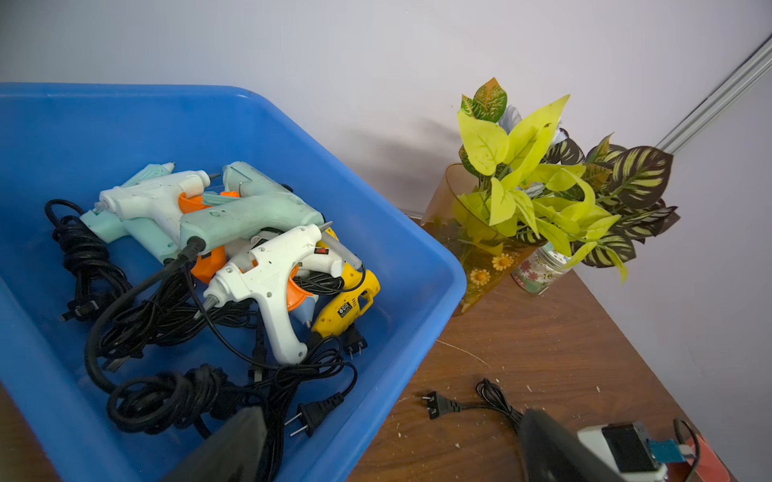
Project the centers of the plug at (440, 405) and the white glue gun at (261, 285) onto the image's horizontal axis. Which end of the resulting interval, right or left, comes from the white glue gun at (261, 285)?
Left
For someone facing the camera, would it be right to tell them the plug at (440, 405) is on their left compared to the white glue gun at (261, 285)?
Yes
